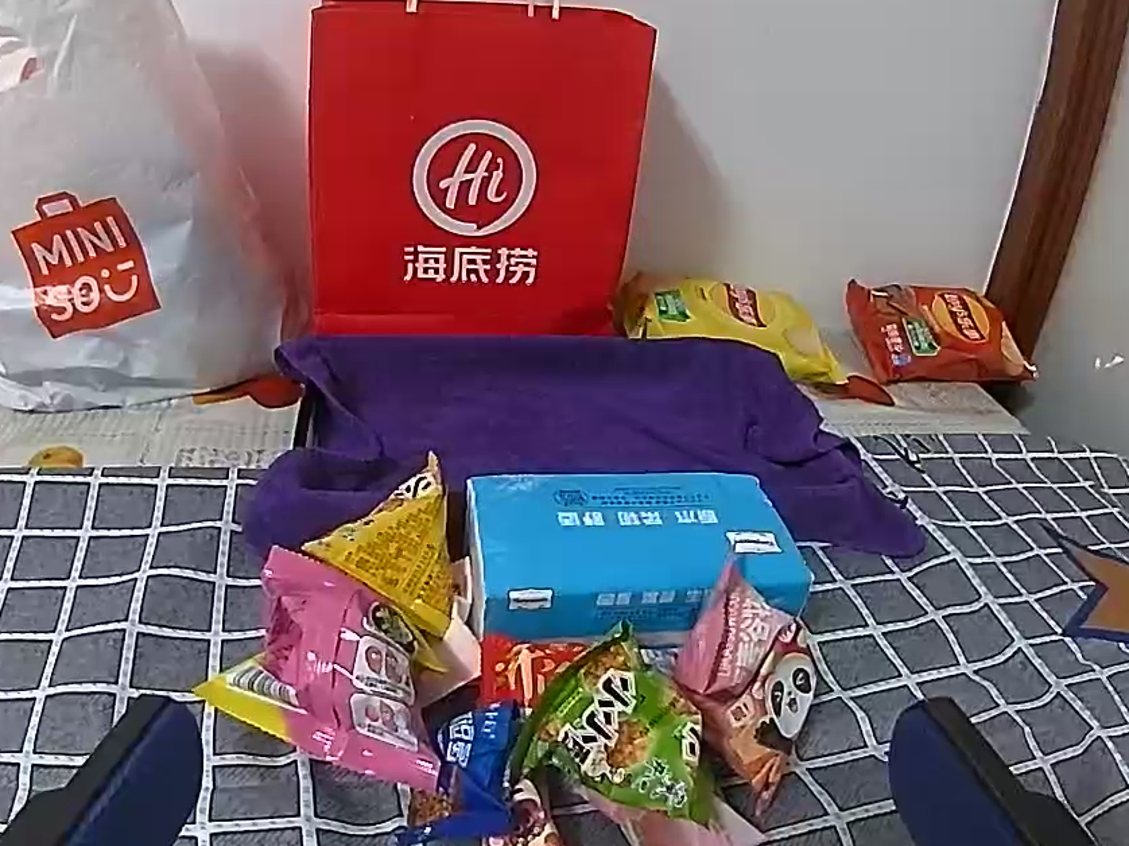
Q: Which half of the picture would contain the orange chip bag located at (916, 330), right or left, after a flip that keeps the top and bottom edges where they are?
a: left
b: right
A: a
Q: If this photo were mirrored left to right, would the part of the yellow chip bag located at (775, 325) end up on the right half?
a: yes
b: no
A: b
